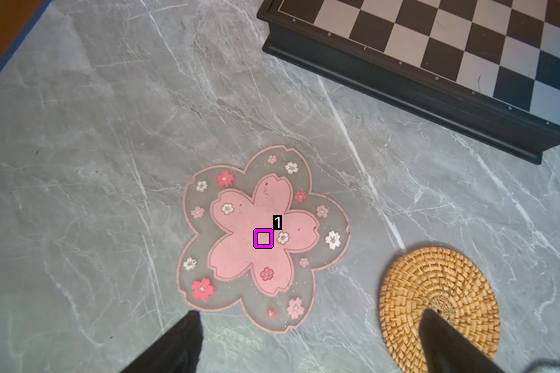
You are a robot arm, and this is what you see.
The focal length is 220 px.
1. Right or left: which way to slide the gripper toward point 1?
Left
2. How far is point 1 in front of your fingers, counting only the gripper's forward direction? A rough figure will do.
4 inches
